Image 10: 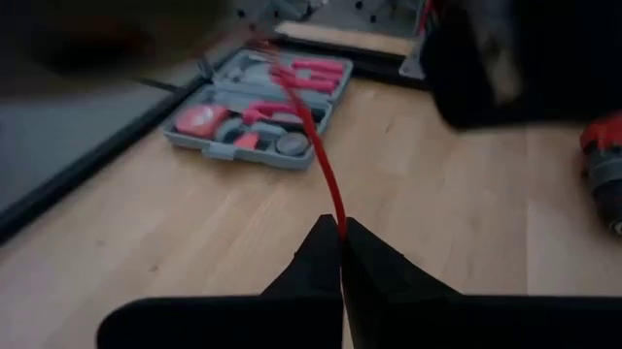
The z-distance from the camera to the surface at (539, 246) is 0.30 m.
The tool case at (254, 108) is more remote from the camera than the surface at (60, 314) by 0.17 m.
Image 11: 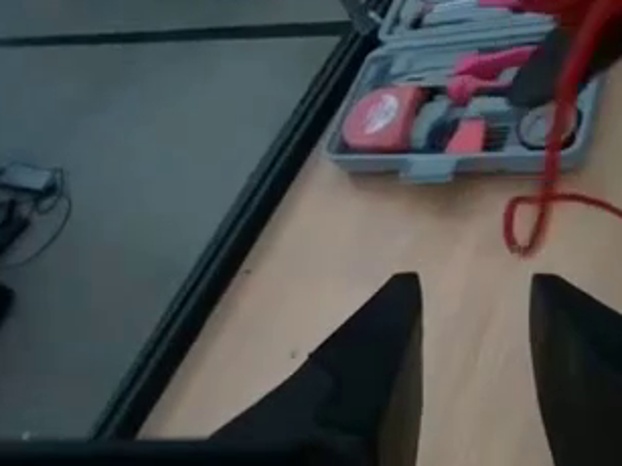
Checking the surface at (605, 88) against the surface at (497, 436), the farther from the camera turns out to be the surface at (605, 88).
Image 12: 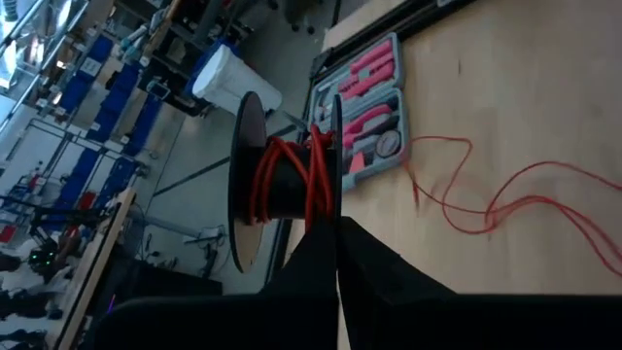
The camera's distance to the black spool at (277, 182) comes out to 0.12 m.
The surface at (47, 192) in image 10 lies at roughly 0.35 m from the camera.
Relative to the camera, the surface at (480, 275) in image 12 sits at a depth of 0.30 m.
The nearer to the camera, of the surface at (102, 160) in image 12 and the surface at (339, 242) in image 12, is the surface at (339, 242) in image 12.
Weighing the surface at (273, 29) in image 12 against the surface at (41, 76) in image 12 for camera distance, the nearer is the surface at (273, 29) in image 12.
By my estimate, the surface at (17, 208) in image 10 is 0.33 m from the camera.
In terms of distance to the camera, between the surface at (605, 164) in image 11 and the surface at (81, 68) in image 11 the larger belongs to the surface at (81, 68) in image 11.
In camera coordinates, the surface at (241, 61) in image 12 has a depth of 2.57 m.
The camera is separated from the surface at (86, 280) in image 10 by 0.29 m.
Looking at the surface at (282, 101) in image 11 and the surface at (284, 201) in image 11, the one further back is the surface at (282, 101) in image 11.
